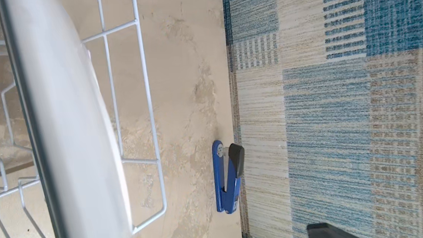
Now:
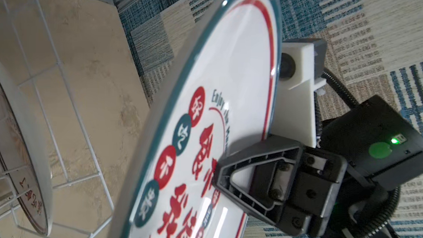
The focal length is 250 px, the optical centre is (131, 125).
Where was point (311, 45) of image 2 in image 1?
moved
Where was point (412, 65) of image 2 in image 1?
out of view
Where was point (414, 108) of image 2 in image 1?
out of view
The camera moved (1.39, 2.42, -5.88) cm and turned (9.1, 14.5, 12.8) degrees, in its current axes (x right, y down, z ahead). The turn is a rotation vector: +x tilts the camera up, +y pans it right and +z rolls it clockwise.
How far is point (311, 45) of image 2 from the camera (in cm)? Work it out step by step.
Same point in image 1: it moved, so can't triangulate
Estimated depth ≈ 18.5 cm
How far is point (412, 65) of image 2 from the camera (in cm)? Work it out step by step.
Same point in image 1: out of view, so can't triangulate
Estimated depth ≈ 47.0 cm
